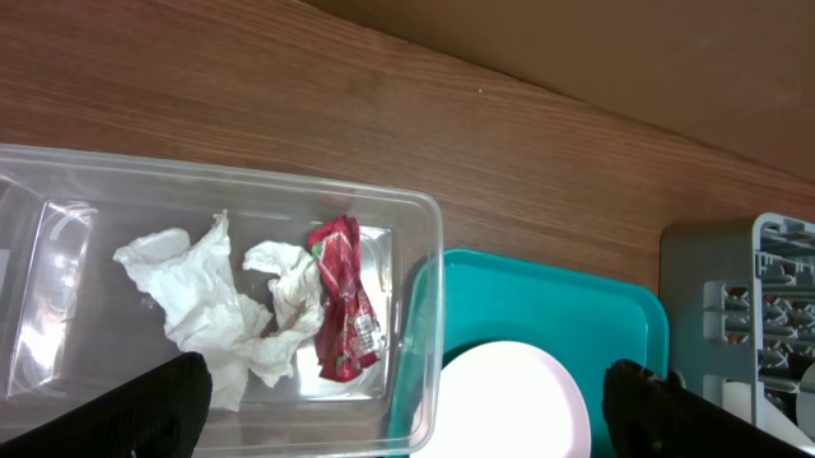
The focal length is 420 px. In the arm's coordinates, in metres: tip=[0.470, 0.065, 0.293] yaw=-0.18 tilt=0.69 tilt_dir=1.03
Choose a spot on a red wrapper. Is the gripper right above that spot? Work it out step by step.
Red wrapper: pixel (347, 339)
Where the gripper would land: (319, 323)
Gap right in the picture: about 0.023 m
Gap up in the picture: about -0.013 m
Picture right, in the arm's axes = (cos(yaw), sin(yaw)) = (cos(-0.18), sin(-0.18)) = (0.984, -0.179)
Picture up, in the arm's axes = (-sin(yaw), cos(yaw)) = (0.179, 0.984)
Move = gap right * picture right + gap up * picture up = 0.023 * (0.984, -0.179) + (-0.013) * (0.179, 0.984) = (0.020, -0.017) m
New position = tip + move = (0.470, 0.065) + (0.020, -0.017) = (0.490, 0.048) m
Length of the move = sqrt(0.020^2 + (-0.017)^2) = 0.026 m
Lined up (within 0.02 m)? 0.026 >= 0.02, so no
